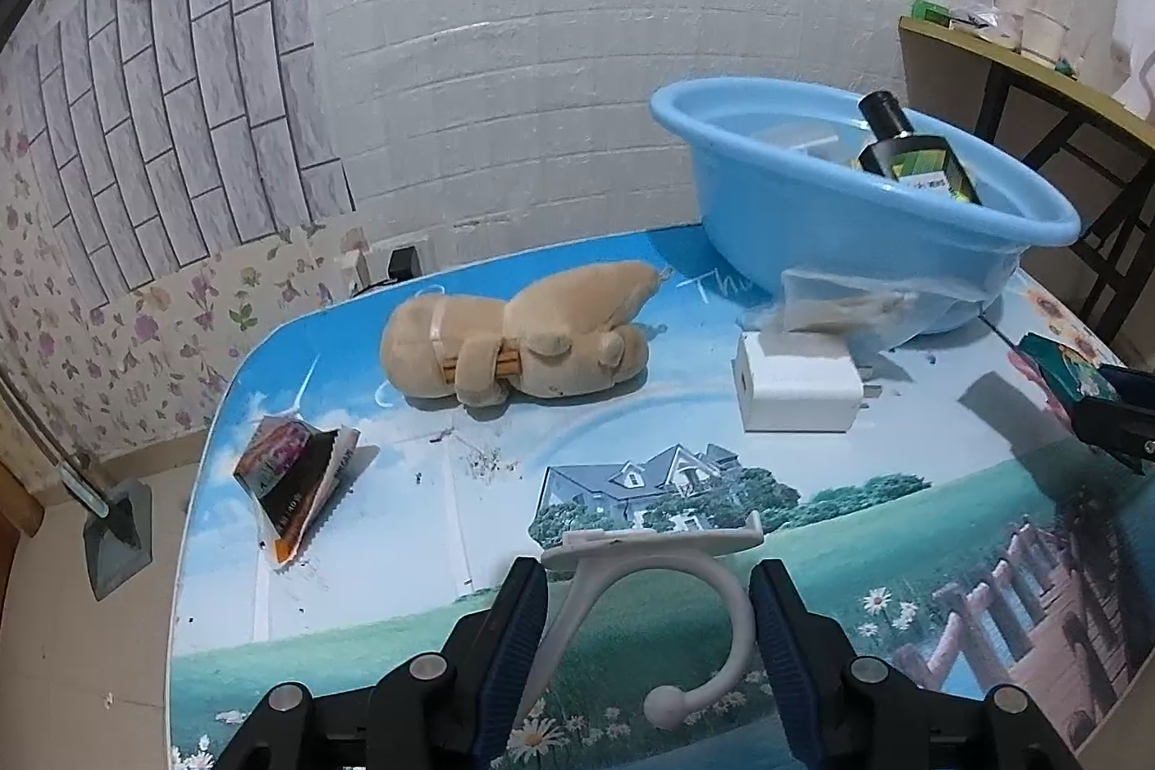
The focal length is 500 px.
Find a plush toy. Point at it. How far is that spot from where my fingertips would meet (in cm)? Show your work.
Where the fingertips would meet: pixel (643, 570), depth: about 13.1 cm
Plush toy: pixel (566, 336), depth: about 17.7 cm
Forward = object depth - fingertip depth = 17.7 - 13.1 = 4.6 cm
Right of the fingertips: about -2.8 cm
Down from the fingertips: about -7.1 cm
Total distance = sqrt(forward^2 + right^2 + down^2) = sqrt(4.6^2 + (-2.8)^2 + (-7.1)^2) = 8.9 cm
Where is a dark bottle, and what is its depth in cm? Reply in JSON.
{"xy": [903, 155], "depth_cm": 20.3}
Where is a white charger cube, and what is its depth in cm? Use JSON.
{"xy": [798, 382], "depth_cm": 18.1}
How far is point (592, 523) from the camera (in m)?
0.17
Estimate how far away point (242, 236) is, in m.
0.56
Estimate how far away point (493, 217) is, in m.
0.70
